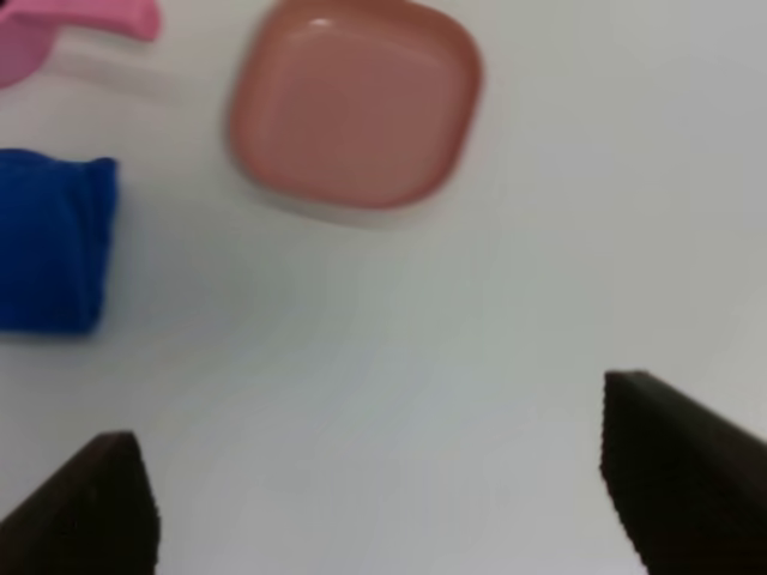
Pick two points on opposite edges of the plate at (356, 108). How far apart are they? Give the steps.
True size: about 14.1 cm
Edges: (237, 77), (471, 121)
Apparent size = sqrt((471 - 237)^2 + (121 - 77)^2) = 238 px
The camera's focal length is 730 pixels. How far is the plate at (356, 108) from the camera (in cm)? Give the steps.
Depth = focal length * true size / apparent size = 730 * 14.1 / 238 = 43.2 cm
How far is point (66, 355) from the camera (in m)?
0.374
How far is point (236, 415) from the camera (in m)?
0.371
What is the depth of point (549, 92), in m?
0.452
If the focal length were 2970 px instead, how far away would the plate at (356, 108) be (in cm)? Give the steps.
Depth = focal length * true size / apparent size = 2970 * 14.1 / 238 = 176.0 cm
